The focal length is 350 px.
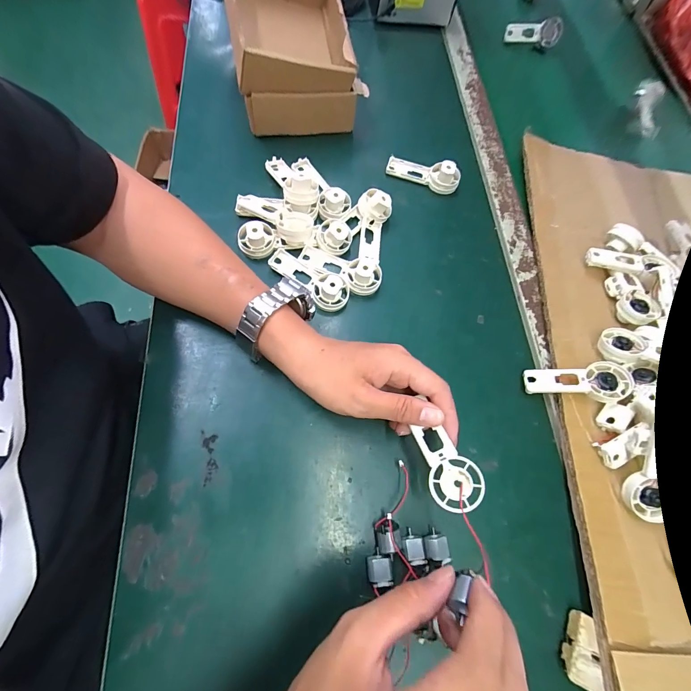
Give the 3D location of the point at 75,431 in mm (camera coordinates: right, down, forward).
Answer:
(-236, 76, 305)

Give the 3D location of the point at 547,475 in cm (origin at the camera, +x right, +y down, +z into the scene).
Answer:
(19.4, 12.5, 33.5)

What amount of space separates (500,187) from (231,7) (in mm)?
378

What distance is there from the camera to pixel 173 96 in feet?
3.751

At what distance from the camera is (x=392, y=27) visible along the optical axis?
0.570 m

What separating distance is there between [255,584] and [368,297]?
0.287 meters

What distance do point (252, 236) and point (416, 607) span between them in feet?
1.132

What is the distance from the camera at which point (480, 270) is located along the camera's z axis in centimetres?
42.0

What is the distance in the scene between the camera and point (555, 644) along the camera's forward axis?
0.286 m

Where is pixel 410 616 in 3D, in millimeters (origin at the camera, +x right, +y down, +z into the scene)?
(36, 150, 193)

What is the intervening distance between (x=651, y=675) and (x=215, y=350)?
0.442 metres

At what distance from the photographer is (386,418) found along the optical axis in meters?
0.281

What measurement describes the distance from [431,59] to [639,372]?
0.560m

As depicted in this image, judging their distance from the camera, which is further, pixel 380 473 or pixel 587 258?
pixel 587 258

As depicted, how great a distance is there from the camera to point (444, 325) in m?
0.384

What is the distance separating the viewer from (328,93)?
418 millimetres

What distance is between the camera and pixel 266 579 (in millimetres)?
284

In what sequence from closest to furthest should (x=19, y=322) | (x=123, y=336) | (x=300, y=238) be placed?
(x=19, y=322) → (x=300, y=238) → (x=123, y=336)

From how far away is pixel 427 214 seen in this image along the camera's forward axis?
432mm

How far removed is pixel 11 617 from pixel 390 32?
2.721ft

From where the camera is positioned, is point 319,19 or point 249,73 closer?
point 249,73

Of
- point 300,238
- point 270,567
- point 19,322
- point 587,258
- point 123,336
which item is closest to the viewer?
point 19,322

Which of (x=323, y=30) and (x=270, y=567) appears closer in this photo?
(x=270, y=567)
